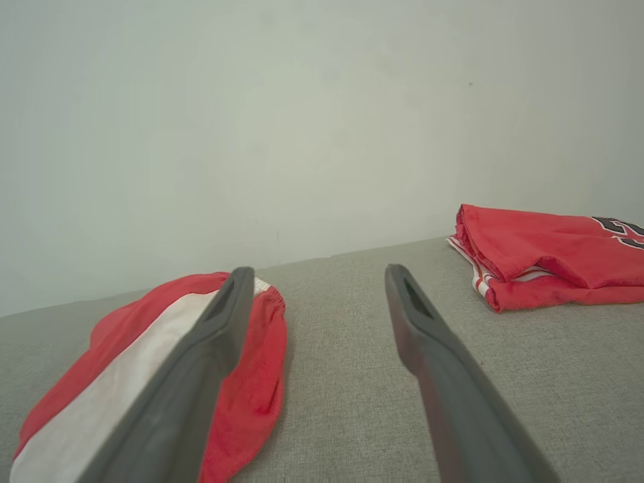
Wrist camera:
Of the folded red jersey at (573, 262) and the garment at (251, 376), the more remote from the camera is the folded red jersey.
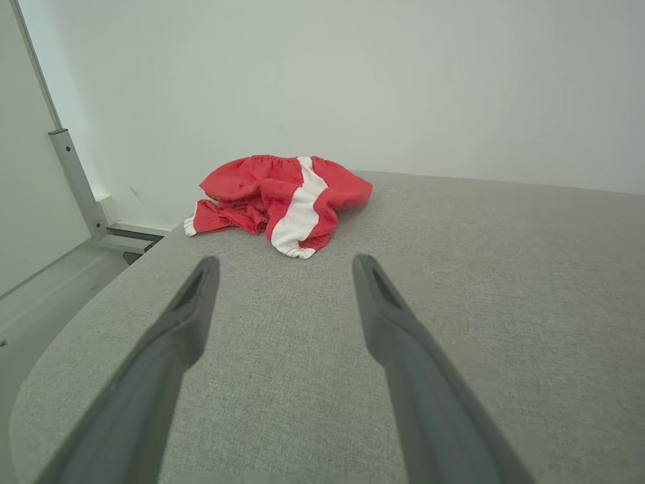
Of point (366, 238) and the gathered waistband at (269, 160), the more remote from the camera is the gathered waistband at (269, 160).
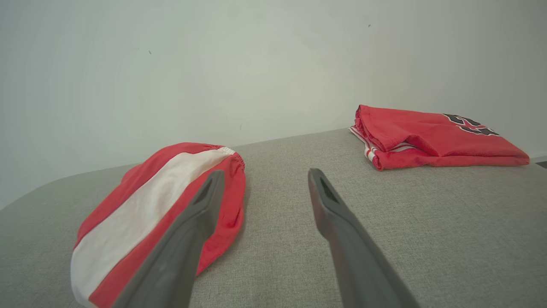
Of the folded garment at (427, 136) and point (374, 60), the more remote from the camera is point (374, 60).
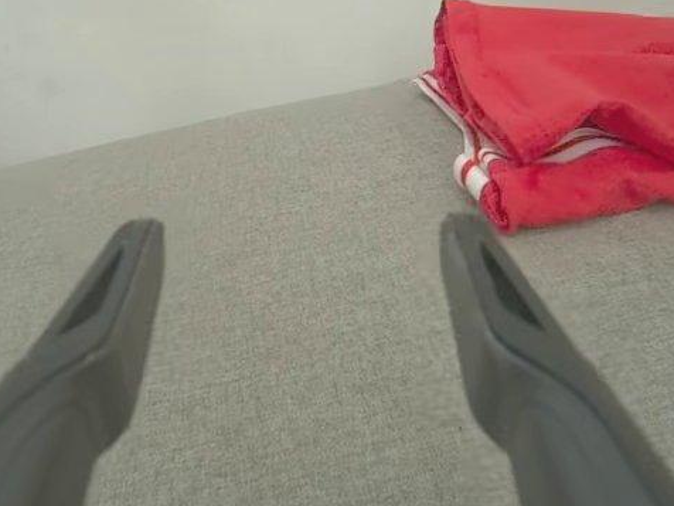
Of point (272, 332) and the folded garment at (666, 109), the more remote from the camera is the folded garment at (666, 109).
